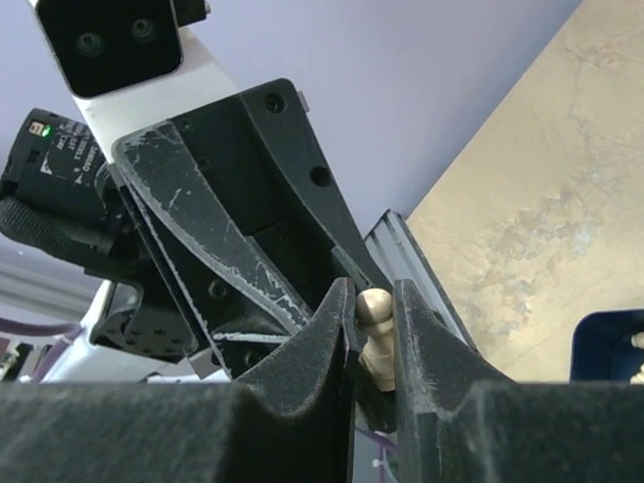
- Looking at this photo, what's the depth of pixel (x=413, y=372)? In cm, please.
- 8.2 cm.
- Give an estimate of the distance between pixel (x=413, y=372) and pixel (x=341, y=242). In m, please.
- 0.095 m.
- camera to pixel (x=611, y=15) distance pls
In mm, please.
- 522 mm.
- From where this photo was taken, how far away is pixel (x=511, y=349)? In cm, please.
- 48.0 cm.
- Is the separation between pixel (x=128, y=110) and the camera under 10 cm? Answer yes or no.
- No.
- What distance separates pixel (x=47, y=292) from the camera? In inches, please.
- 27.1 in.
